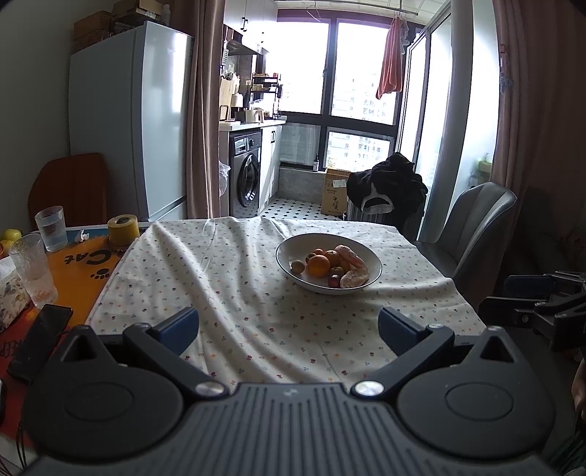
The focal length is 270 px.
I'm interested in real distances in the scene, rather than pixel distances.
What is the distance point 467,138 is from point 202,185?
1.47 meters

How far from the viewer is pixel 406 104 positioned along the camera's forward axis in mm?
2321

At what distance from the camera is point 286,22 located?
234.8 centimetres

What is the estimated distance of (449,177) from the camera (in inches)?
50.45

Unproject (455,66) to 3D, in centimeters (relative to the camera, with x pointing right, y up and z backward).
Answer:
(88.6, 94.7, -101.5)

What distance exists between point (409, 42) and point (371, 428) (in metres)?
2.73

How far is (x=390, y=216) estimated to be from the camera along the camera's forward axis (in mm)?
1419

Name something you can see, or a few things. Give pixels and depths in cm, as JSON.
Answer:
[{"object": "white flower-print tablecloth", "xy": [234, 278], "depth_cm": 50.3}]

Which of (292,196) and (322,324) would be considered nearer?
(322,324)

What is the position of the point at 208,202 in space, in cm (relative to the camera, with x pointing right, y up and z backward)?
(-44.8, 23.2, -145.9)

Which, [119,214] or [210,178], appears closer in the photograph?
[119,214]

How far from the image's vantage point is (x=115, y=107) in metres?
0.87

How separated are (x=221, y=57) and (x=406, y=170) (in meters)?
1.20

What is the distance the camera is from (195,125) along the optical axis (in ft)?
4.05

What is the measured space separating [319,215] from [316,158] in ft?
2.44

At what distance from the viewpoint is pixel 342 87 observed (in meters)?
2.56

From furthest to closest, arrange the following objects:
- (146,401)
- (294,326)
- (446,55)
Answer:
1. (446,55)
2. (294,326)
3. (146,401)

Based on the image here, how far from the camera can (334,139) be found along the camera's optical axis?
2912 mm
